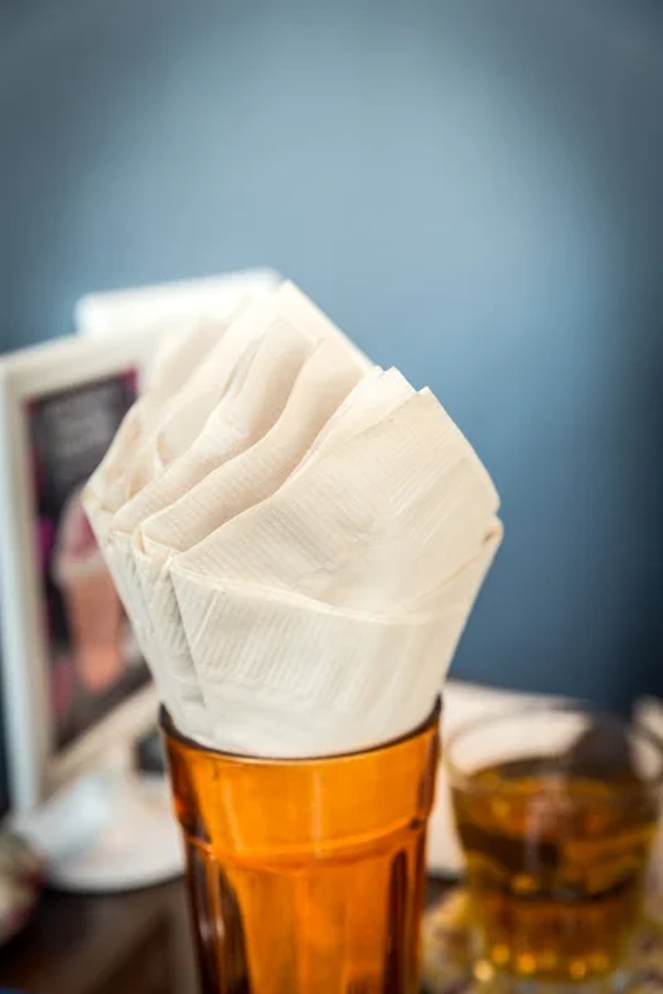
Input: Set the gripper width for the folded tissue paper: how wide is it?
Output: 11.9 cm
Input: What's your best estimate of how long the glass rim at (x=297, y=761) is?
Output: 7.6 cm
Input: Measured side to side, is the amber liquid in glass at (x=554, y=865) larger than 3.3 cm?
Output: yep
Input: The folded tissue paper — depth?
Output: 44.5 cm
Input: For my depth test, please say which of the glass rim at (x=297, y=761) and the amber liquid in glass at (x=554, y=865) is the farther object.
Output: the amber liquid in glass
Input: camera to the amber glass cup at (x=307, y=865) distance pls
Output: 48.1 cm
